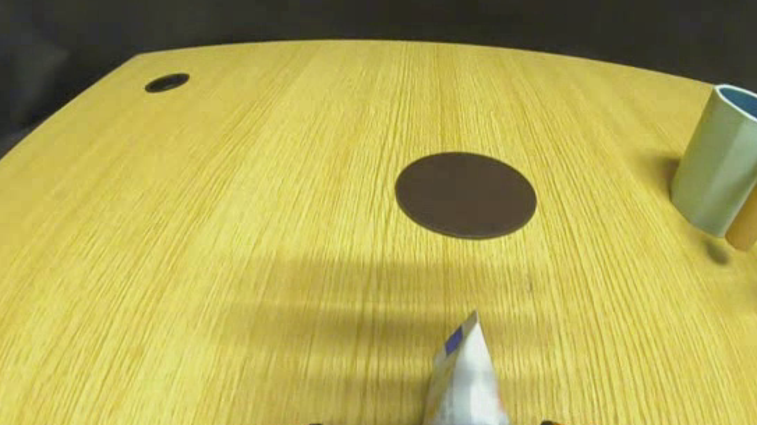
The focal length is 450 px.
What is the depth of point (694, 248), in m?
0.266
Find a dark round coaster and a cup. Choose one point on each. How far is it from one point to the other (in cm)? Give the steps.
Dark round coaster: pixel (467, 197), depth: about 28.6 cm
Cup: pixel (746, 124), depth: about 22.2 cm
Difference in the image plane: about 18.3 cm
Depth difference = 28.6 - 22.2 = 6.4 cm
Total distance = sqrt(difference in the image plane^2 + depth difference^2) = sqrt(18.3^2 + 6.4^2) = 19.4 cm
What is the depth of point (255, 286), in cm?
21.8
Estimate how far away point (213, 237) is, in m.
0.242
